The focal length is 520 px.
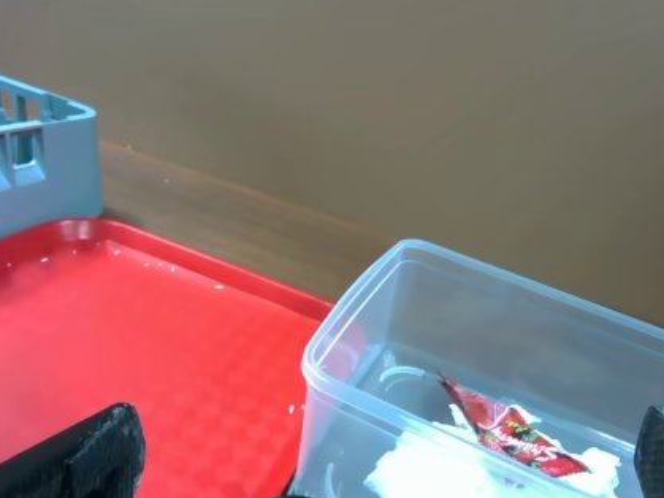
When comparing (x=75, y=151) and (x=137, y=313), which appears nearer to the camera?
(x=137, y=313)

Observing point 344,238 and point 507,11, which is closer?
point 507,11

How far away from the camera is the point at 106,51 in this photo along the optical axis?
67.5cm

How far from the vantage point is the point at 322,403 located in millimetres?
236

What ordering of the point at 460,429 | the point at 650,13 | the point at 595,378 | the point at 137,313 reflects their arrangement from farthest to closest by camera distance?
the point at 650,13 > the point at 137,313 > the point at 595,378 > the point at 460,429

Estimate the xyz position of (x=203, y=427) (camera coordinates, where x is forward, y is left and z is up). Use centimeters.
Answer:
(32.7, 7.7, -10.9)

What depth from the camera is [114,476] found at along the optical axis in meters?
0.091

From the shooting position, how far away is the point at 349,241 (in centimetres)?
59.1

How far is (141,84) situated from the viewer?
2.217 ft

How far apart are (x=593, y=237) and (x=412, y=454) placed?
426 mm

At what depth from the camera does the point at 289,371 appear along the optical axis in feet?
1.252

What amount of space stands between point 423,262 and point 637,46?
0.323 metres

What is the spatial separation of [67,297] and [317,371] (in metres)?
0.267

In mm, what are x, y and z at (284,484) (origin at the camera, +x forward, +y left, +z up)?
(298, 26, -134)

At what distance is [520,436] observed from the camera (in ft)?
0.979

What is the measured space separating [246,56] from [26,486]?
60.1 centimetres

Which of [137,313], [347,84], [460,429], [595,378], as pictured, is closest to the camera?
[460,429]

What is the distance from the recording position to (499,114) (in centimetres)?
53.5

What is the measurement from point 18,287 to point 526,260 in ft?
1.630

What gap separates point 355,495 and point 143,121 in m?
0.582

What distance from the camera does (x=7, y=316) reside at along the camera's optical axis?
384 millimetres

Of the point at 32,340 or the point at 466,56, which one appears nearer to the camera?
the point at 32,340

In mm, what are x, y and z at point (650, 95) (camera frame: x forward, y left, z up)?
(477, -318, 153)
